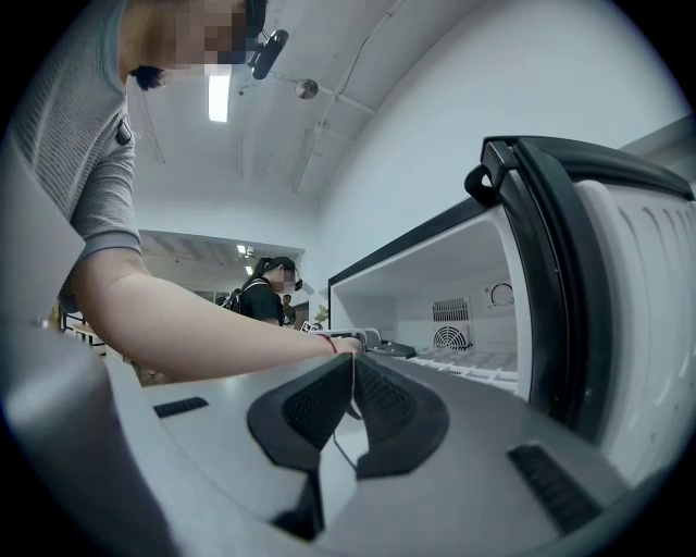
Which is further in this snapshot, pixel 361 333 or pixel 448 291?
pixel 448 291

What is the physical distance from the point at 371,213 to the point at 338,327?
1.06 metres

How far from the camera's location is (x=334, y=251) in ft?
5.95

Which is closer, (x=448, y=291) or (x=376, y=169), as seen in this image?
(x=448, y=291)

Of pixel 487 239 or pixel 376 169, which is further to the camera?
pixel 376 169

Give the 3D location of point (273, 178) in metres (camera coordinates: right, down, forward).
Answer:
(-1.235, -1.555, 2.257)

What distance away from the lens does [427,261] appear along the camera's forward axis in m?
0.22

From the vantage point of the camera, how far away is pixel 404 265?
24.7 centimetres

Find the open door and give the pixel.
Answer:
(575, 282)

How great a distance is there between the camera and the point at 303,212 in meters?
2.42

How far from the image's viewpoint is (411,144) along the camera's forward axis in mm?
870

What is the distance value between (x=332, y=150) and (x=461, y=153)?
1667mm

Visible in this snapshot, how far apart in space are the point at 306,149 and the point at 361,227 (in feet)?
4.69

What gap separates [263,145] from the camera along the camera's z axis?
1665mm

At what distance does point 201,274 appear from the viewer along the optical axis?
3.44m

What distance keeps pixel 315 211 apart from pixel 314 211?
1.8 cm

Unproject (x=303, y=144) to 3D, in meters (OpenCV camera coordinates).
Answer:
(-0.609, -1.707, 1.745)

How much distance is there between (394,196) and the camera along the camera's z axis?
40.02 inches
